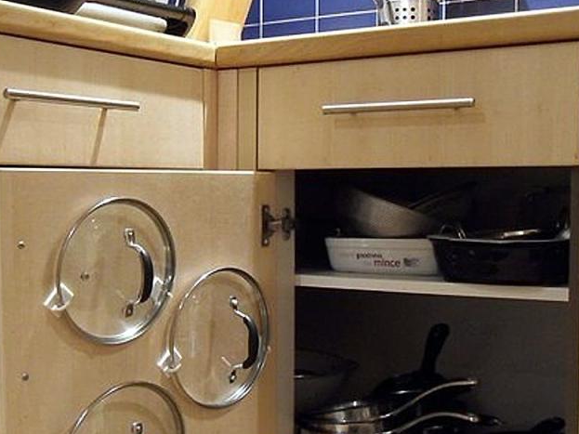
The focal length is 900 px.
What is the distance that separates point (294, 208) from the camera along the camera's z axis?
140 centimetres

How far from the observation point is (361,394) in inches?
69.2

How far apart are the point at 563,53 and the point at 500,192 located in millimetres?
531

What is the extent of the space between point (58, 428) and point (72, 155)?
0.34 meters

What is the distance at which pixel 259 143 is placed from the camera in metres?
1.32

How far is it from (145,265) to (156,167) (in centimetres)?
19

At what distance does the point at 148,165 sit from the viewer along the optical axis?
124 centimetres

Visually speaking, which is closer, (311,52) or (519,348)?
(311,52)

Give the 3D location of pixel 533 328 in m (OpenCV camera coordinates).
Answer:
(0.43, 0.20, 1.59)

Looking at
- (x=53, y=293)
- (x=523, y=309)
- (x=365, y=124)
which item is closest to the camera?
(x=53, y=293)

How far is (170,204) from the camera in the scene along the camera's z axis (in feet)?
3.78

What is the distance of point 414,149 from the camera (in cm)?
120

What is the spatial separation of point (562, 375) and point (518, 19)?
713mm

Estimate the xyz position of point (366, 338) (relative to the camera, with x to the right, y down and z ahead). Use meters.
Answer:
(0.15, 0.24, 1.76)

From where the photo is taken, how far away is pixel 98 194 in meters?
1.06

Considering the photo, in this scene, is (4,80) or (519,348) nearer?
(4,80)

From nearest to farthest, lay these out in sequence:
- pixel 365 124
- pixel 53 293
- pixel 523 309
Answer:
1. pixel 53 293
2. pixel 365 124
3. pixel 523 309

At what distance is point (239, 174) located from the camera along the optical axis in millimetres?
1262

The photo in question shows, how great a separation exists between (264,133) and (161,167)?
0.53 feet

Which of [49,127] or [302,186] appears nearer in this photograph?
[49,127]

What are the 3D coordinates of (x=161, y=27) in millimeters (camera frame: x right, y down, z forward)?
(-200, -295, 1410)

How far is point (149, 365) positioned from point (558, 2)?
97cm

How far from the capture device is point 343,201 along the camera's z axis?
1.46 metres
